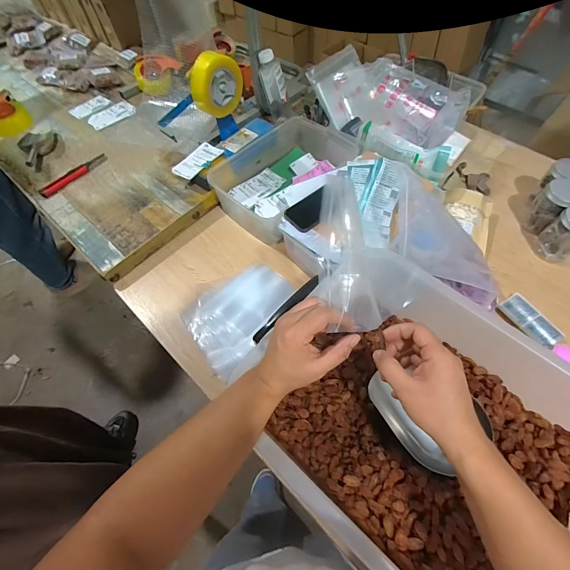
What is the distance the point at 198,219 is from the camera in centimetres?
83.4

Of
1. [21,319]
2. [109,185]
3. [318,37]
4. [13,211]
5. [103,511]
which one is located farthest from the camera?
[318,37]

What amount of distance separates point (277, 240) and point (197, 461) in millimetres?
572

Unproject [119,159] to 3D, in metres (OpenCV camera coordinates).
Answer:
(-0.474, -0.360, 0.886)

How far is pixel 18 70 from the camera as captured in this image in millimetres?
1157

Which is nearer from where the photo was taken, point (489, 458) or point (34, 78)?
point (489, 458)

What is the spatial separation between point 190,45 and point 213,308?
91.6 centimetres

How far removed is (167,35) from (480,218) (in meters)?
1.095

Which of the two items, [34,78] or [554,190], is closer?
[554,190]

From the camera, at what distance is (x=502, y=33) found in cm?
201.9

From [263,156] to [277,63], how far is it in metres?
0.230

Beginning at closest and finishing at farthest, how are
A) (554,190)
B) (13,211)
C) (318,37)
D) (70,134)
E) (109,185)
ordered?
(554,190) → (109,185) → (70,134) → (13,211) → (318,37)

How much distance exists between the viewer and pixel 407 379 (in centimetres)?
29.0

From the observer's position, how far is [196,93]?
2.298 ft

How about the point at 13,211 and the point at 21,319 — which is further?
the point at 21,319

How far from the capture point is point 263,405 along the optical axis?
320 mm

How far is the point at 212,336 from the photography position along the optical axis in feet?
2.221

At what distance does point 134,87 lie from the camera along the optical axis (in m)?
1.075

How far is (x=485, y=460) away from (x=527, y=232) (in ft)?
2.436

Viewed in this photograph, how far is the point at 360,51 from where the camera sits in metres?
2.036

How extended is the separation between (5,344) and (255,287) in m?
1.384

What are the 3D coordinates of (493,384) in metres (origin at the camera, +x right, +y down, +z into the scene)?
(0.304, 0.145, 0.451)

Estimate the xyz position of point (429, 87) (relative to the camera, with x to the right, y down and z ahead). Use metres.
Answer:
(0.367, -0.501, 0.787)
